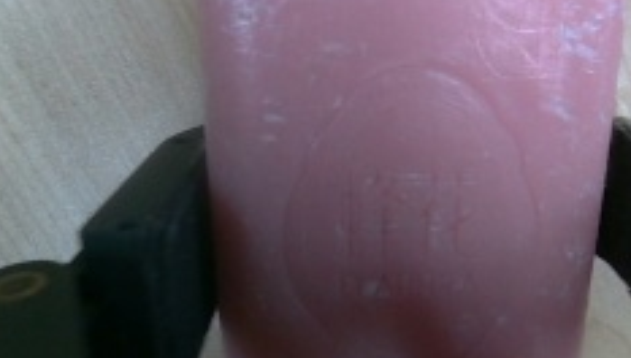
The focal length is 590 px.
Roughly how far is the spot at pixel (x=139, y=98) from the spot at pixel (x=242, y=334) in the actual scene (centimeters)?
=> ~4.5 cm.
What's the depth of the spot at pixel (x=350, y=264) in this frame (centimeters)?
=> ~7.1 cm.
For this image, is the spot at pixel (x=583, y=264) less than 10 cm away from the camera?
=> Yes.
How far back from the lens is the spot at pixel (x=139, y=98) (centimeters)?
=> ~10.1 cm.
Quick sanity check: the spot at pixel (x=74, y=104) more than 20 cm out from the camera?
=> No.
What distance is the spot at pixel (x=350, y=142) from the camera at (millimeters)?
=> ~66 mm.
